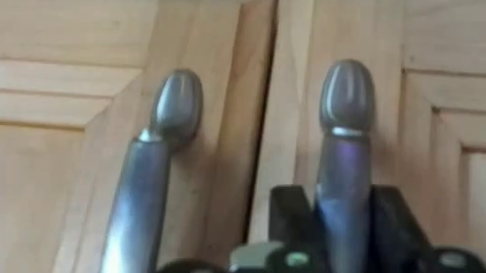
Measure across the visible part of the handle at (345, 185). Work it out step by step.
Real size ~ 1.4 cm
Endpoints: (316, 184), (370, 187)
Size in the image = sqrt((370 - 316)**2 + (187 - 184)**2) = 54 px
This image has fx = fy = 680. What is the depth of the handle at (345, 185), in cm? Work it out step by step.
Distance = focal length * real size / size in the image = 680 * 1.4 / 54 = 17.6 cm
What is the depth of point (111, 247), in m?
0.175
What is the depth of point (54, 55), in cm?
23.1
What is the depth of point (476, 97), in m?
0.204
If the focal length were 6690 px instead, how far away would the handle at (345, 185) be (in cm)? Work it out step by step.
Distance = focal length * real size / size in the image = 6690 * 1.4 / 54 = 173.4 cm
